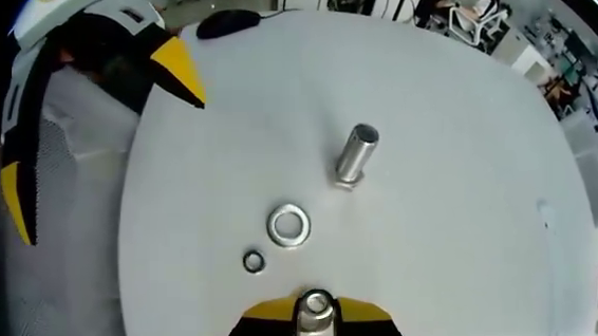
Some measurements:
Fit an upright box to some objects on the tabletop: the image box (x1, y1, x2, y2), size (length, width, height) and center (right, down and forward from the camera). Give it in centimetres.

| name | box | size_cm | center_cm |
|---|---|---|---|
| silver metal bolt | [336, 124, 379, 187] | [2.0, 2.0, 6.5] | [4.1, -0.4, 16.6] |

